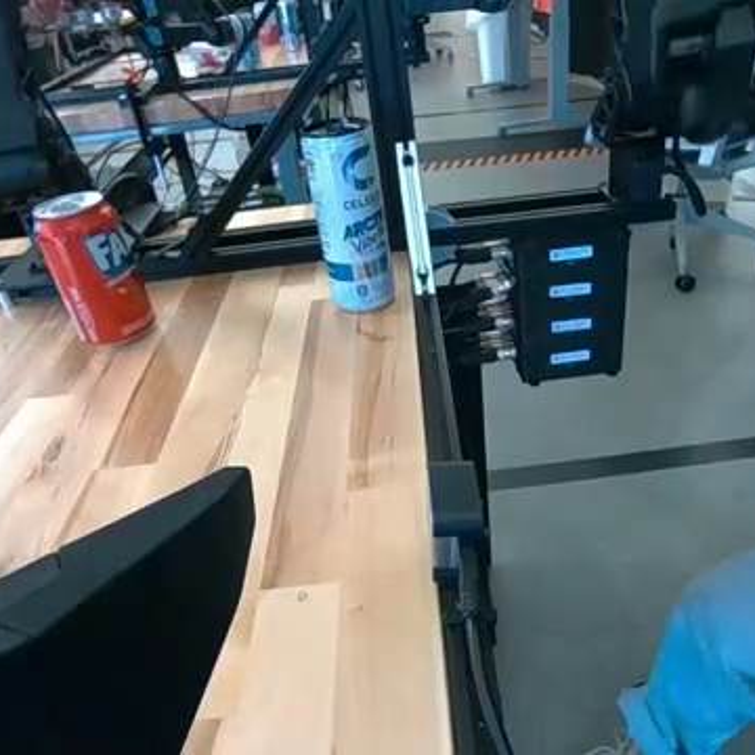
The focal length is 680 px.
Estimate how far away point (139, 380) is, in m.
0.553
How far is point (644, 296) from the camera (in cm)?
242.0
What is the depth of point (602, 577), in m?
1.412
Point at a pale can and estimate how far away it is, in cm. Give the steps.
Location: (347, 210)
Edge pixels: (332, 117), (362, 310)
Apparent size = sqrt((362 - 332)^2 + (310 - 117)^2) = 195 px
Real size: about 16.3 cm
Distance = focal length * real size / apparent size = 680 * 16.3 / 195 = 56.8 cm
